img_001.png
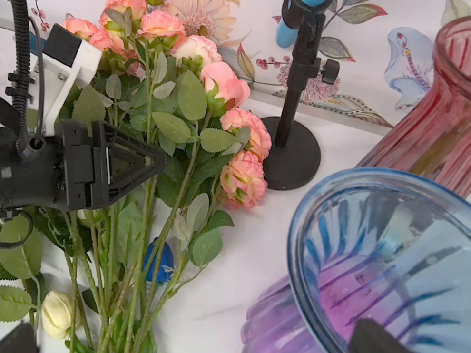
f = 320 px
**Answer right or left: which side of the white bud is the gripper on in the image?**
right

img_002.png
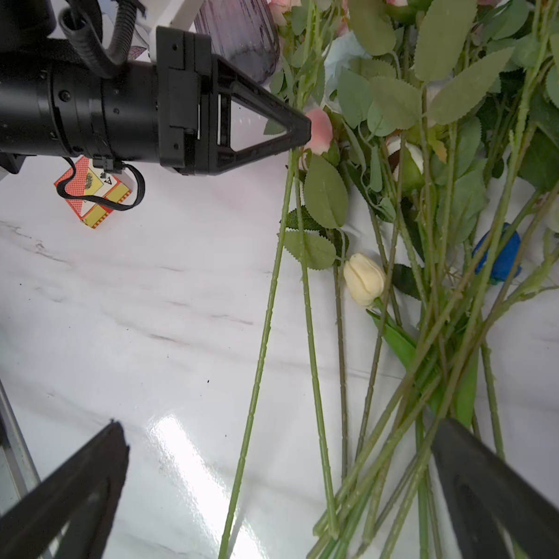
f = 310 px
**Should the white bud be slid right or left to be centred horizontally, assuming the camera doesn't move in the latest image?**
left

